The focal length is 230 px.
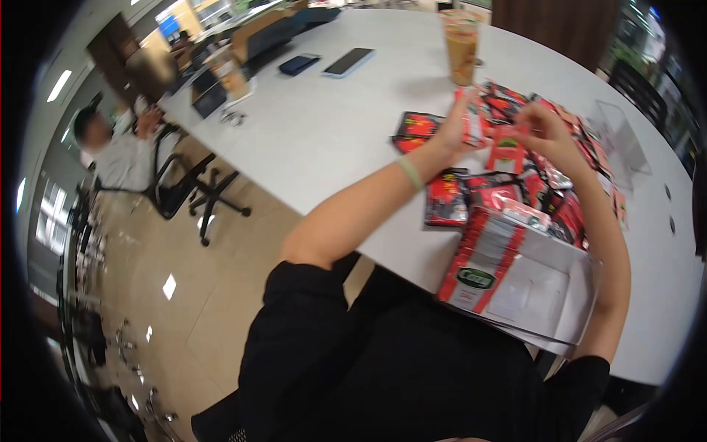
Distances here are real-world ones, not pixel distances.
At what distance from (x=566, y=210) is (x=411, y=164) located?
0.254 meters

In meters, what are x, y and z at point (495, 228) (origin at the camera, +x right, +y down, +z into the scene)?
(0.138, 0.024, 0.210)

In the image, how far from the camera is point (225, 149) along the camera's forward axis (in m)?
0.463

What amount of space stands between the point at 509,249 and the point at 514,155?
5.79 inches

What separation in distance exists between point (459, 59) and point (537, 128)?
8.65 inches

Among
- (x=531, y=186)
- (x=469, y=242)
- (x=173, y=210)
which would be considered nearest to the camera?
(x=469, y=242)

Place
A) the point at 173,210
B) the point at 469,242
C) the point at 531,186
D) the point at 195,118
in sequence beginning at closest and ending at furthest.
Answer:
the point at 469,242
the point at 531,186
the point at 195,118
the point at 173,210

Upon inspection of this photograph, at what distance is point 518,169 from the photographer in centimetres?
25.7

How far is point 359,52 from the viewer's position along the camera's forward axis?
0.526 metres

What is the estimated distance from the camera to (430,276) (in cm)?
26.9

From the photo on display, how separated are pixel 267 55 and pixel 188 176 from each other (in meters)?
0.667

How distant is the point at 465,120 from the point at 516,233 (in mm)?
171

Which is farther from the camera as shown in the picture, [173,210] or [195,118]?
[173,210]

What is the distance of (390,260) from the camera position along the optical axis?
0.287 m

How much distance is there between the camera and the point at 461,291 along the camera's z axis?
0.232m

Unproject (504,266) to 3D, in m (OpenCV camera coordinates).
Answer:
(0.153, 0.067, 0.206)

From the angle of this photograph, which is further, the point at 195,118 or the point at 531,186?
the point at 195,118

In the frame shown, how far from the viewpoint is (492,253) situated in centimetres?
21.0

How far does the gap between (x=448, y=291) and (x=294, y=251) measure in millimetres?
187

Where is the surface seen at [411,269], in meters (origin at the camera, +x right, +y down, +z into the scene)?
(0.059, 0.083, 0.277)

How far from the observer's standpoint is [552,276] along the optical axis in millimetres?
229

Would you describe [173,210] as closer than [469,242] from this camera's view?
No

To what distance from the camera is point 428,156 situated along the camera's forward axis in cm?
28.6
